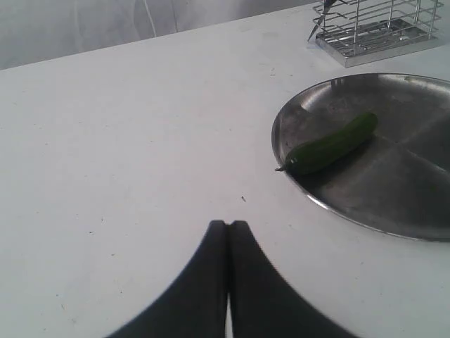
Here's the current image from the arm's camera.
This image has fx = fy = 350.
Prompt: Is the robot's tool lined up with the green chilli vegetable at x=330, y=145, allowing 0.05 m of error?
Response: No

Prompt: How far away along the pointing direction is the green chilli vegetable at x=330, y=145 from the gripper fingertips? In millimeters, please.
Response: Something like 210 mm.

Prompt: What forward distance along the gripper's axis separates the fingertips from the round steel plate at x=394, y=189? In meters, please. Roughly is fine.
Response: Approximately 0.18 m.

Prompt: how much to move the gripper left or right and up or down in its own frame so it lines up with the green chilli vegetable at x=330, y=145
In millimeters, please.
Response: It's 100 mm to the right and 37 mm down in the gripper's frame.

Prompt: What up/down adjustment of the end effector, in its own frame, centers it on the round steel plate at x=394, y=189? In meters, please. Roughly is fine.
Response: In the tool frame, the vertical correction needed to align with the round steel plate at x=394, y=189 is 0.07 m down.

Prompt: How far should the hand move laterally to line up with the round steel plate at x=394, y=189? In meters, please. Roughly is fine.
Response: Around 0.15 m to the right.

